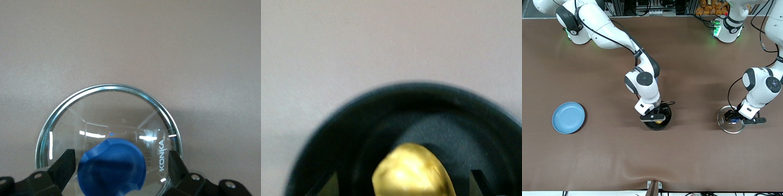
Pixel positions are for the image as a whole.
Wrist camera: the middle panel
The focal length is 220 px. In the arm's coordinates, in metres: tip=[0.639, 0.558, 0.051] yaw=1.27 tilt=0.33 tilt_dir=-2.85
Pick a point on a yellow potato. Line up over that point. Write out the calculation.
Yellow potato: pixel (418, 188)
Going straight down, the gripper lands at: (404, 174)
Offset right in the image ≈ 0.012 m
Offset up in the image ≈ -0.008 m
Image right, in the arm's axes = (cos(yaw), sin(yaw)) = (cos(1.27), sin(1.27)) = (0.296, 0.955)
Image up, in the arm's axes = (-sin(yaw), cos(yaw)) = (-0.955, 0.296)
Move = offset right × image right + offset up × image up = 0.012 × (0.296, 0.955) + (-0.008) × (-0.955, 0.296) = (0.011, 0.009) m
Target = tip + move = (0.639, 0.558) + (0.011, 0.009) = (0.650, 0.567) m
Distance to move = √(0.011² + 0.009²) = 0.014 m
Lined up already (within 0.02 m)? 0.014 < 0.02, so yes
